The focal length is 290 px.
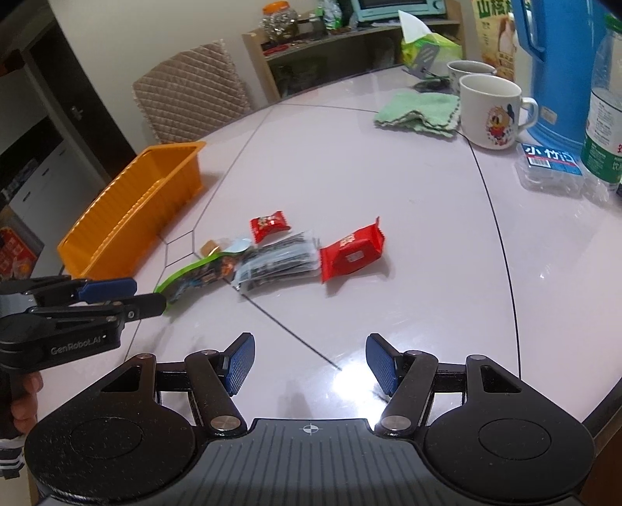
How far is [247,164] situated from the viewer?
437 millimetres

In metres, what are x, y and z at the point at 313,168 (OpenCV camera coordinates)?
(0.005, -0.135, 0.378)

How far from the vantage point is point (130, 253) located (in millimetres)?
355

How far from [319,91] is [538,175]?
0.500m

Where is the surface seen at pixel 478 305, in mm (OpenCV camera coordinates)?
(137, 30, 207)

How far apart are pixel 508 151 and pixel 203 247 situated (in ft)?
1.349

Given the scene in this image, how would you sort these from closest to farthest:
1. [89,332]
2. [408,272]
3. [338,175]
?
[89,332] < [408,272] < [338,175]

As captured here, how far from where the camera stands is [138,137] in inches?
47.21

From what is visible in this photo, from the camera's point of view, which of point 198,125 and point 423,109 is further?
point 198,125

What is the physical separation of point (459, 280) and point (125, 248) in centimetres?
40.0

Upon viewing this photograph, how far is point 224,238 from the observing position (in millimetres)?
342

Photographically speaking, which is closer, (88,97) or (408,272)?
(408,272)

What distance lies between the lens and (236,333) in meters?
0.258

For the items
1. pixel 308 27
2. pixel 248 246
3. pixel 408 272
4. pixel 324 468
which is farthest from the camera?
pixel 308 27

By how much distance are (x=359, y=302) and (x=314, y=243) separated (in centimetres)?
6.8

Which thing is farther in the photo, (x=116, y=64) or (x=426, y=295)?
(x=116, y=64)

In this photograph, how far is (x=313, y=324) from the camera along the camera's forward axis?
243 mm

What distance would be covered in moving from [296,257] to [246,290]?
0.063m

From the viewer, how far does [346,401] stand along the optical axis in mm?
197

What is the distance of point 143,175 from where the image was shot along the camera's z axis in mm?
485

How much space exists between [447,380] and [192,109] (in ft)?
4.174

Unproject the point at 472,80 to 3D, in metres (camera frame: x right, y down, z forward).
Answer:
(0.218, -0.251, 0.284)

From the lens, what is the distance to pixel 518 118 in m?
0.259
